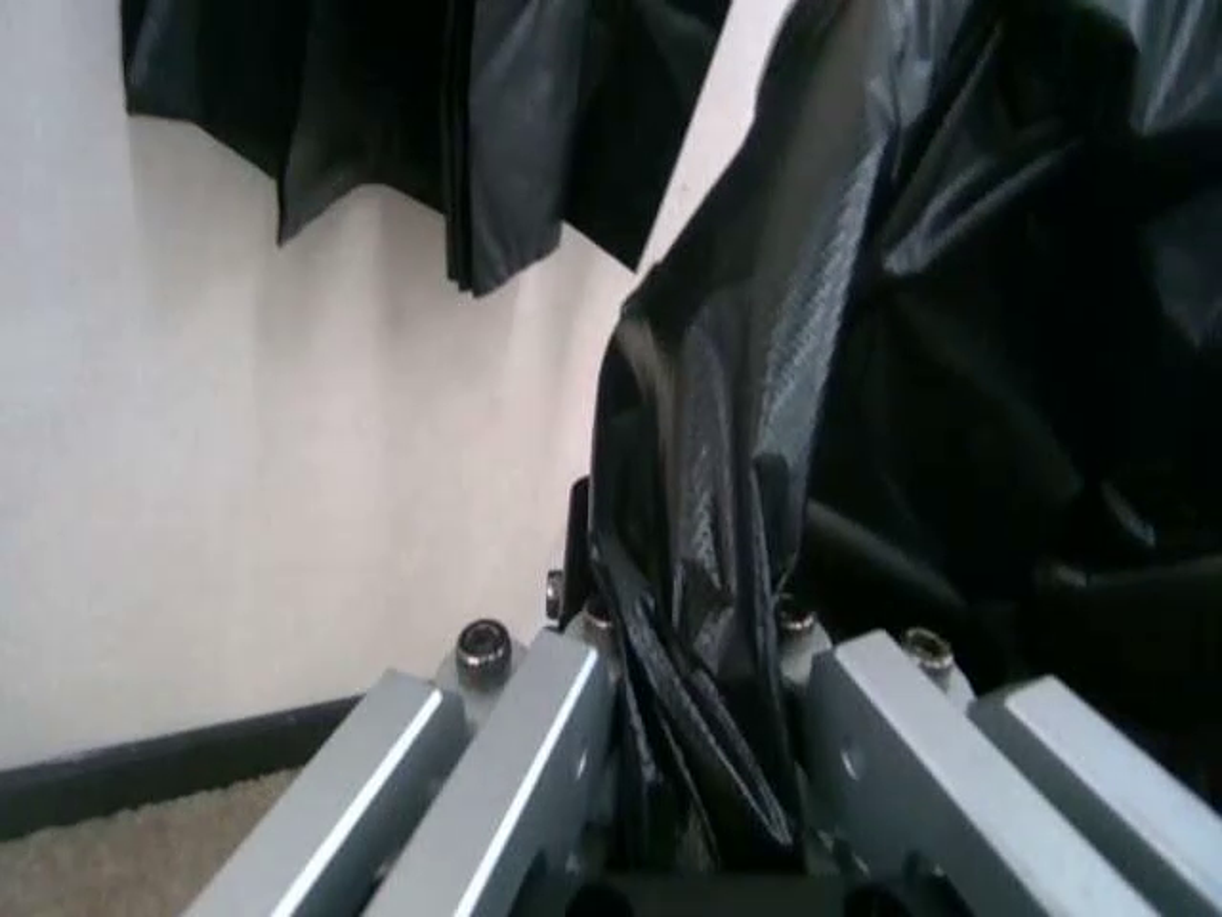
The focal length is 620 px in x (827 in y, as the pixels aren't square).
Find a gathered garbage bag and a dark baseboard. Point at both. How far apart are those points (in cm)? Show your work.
Gathered garbage bag: pixel (524, 115), depth ≈ 32.4 cm
Dark baseboard: pixel (65, 791), depth ≈ 42.7 cm
Difference in the image plane ≈ 45.5 cm
Depth difference = 42.7 - 32.4 = 10.3 cm
Distance = √(difference in the image plane² + depth difference²) = √(45.5² + 10.3²) = 46.7 cm
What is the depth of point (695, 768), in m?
0.086
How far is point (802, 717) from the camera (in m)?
0.090
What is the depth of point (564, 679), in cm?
8.2
